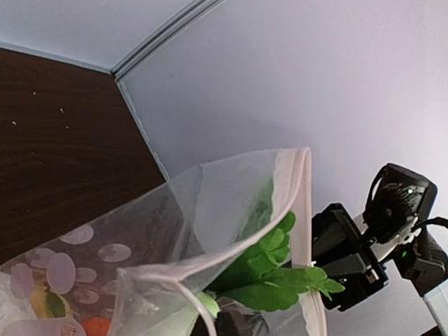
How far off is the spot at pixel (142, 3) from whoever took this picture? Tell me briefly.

About 54.8 cm from the camera.

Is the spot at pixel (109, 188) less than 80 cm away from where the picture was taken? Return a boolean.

true

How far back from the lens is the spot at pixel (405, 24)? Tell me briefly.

Close to 52.0 cm.

